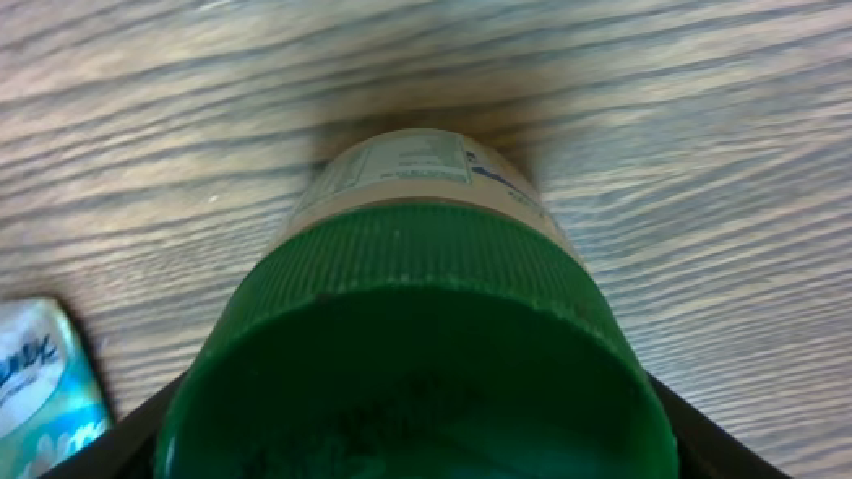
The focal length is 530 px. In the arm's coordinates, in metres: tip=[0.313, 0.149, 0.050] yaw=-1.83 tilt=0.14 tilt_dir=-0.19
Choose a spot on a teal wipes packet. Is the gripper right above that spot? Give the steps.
Teal wipes packet: at (10, 398)
Spot straight below the gripper: (435, 258)
Gap right in the image ~ -0.109 m
Gap up in the image ~ -0.029 m
Image right, in the arm's axes = (cos(yaw), sin(yaw)) = (cos(-1.83), sin(-1.83)) = (-0.256, -0.967)
Image up, in the arm's axes = (-sin(yaw), cos(yaw)) = (0.967, -0.256)
Move = gap right * image right + gap up * image up = -0.109 * (-0.256, -0.967) + (-0.029) * (0.967, -0.256) = (0.000, 0.113) m
Target = tip + move = (0.313, 0.149) + (0.000, 0.113) = (0.313, 0.262) m
Distance to move = sqrt(0.000**2 + 0.113**2) = 0.113 m
Lined up (within 0.02 m)? 0.113 >= 0.02, so no
